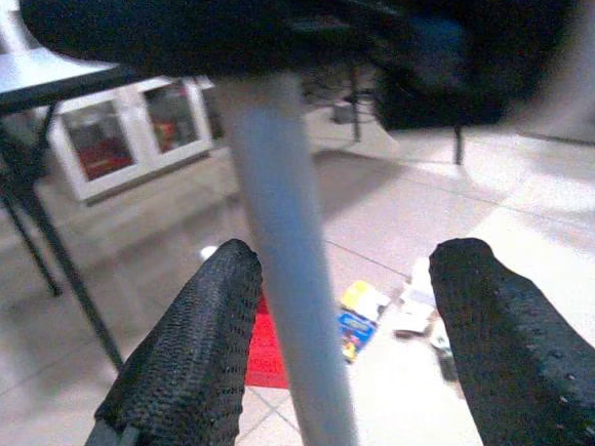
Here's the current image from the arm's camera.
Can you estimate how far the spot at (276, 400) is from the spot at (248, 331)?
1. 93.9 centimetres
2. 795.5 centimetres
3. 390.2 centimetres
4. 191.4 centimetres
1. 93.9 centimetres
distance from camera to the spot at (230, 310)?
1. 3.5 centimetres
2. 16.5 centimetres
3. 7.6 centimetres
3. 7.6 centimetres
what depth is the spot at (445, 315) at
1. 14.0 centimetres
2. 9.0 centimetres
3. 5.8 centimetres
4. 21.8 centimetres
2. 9.0 centimetres
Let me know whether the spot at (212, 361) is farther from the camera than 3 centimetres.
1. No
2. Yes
2. Yes
